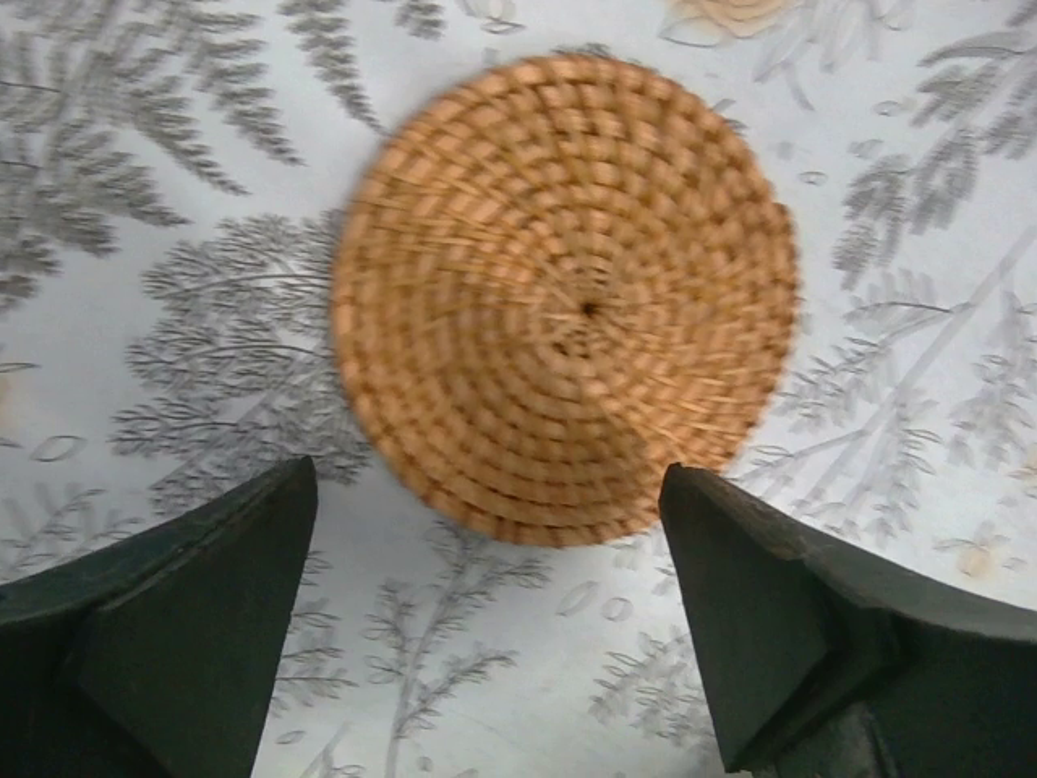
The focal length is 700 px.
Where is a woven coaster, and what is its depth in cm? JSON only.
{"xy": [564, 268], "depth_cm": 15.5}
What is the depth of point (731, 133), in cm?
15.5
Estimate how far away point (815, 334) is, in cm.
17.3
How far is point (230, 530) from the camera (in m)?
0.103
